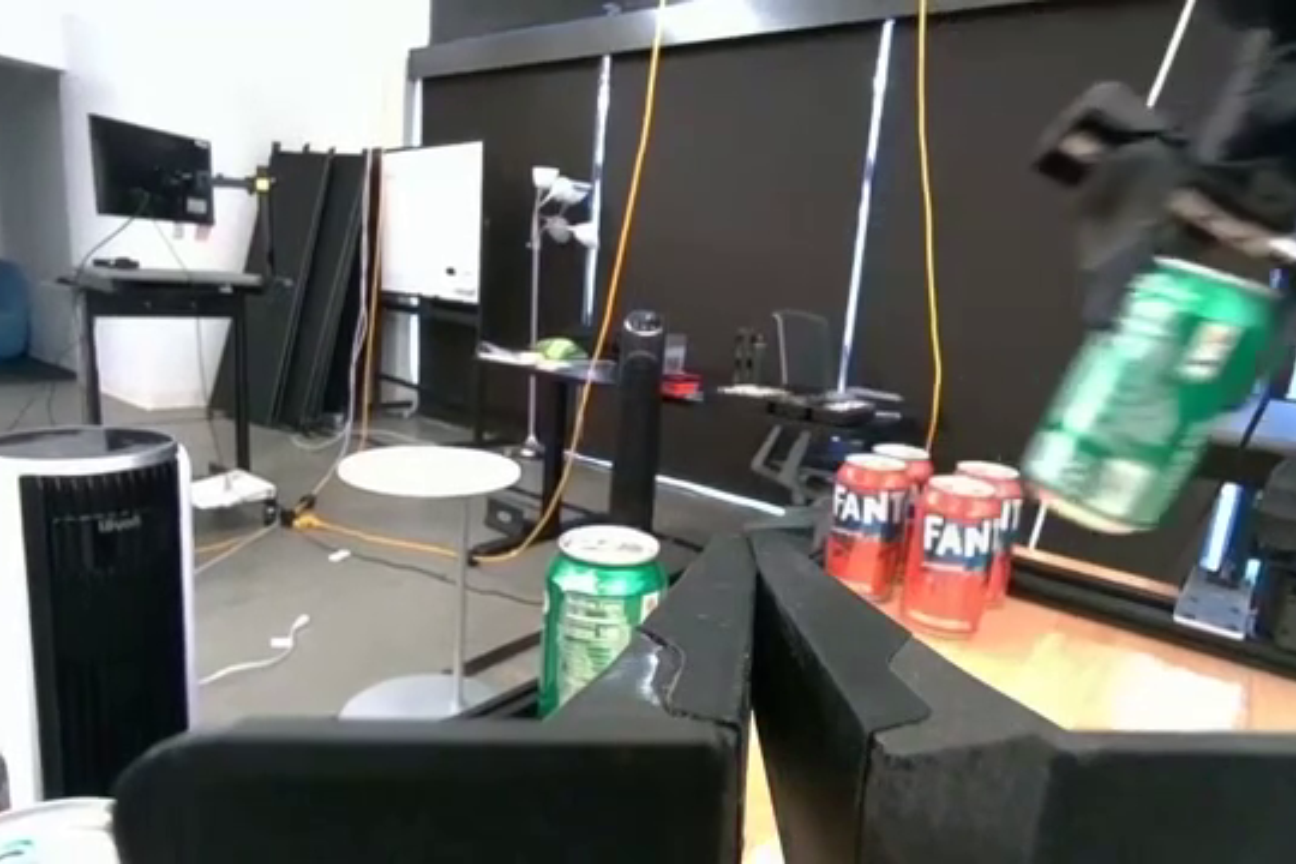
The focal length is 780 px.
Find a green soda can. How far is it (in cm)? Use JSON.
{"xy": [1160, 373], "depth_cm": 29.4}
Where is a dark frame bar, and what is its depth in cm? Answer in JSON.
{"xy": [488, 56], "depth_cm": 403.9}
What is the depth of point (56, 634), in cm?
117.1
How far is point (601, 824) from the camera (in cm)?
3.5
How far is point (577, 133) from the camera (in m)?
3.804
